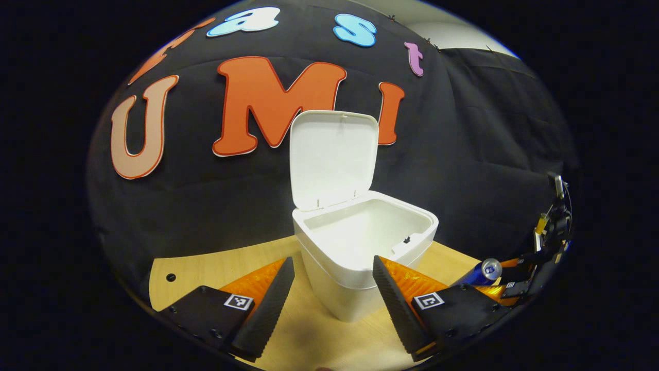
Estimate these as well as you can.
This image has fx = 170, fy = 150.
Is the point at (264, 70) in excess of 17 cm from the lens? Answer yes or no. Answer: yes
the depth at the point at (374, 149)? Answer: roughly 33.3 cm
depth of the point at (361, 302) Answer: roughly 18.4 cm
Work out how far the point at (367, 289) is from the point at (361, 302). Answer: roughly 5.0 cm
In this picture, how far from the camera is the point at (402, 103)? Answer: roughly 56.4 cm
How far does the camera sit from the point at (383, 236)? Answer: roughly 34.3 cm
